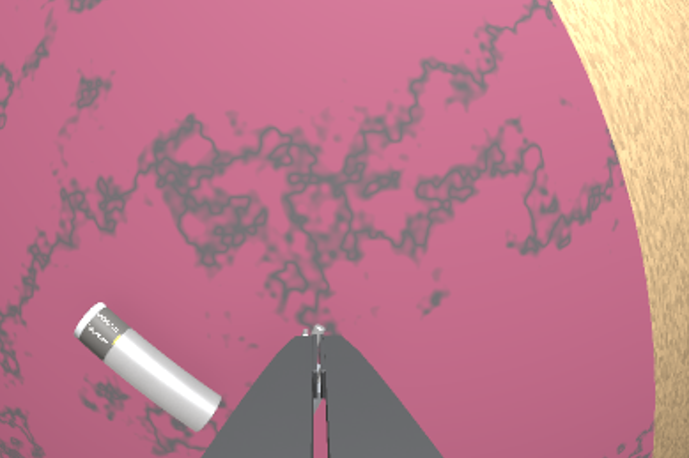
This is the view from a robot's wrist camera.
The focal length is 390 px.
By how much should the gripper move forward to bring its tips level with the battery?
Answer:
Close to 1.3 cm.
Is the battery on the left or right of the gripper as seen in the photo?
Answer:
That's left.
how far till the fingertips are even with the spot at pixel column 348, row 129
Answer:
Roughly 3.9 cm ahead of the tips.
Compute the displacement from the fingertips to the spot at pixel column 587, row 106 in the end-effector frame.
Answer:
The move is 13.6 cm to the right, 9.4 cm up and 4.3 cm forward.
